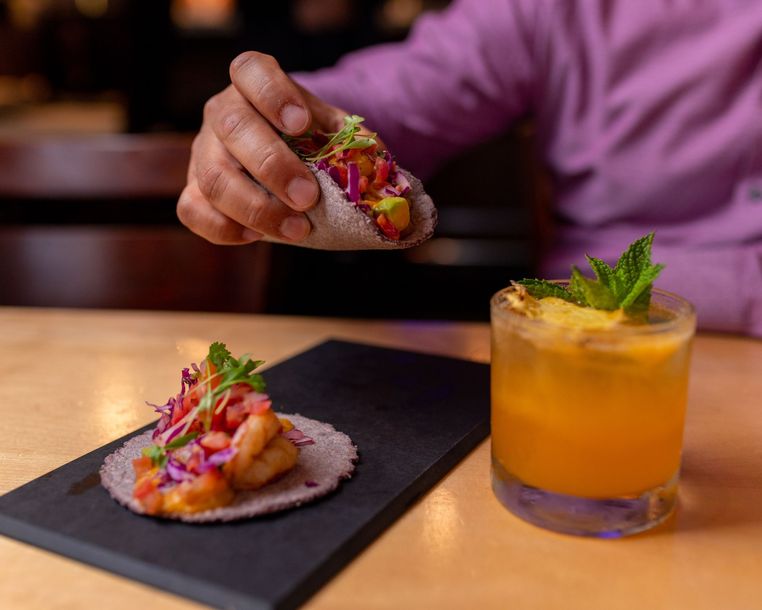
The mint sprig near (608,282) appears at a camera distance of five hundred forty-nine millimetres.
The cocktail glass near (589,418) appears at a camera distance of five hundred seventeen millimetres.
The fried shrimp near (259,452) appears at a camera distance of five hundred thirty-nine millimetres.
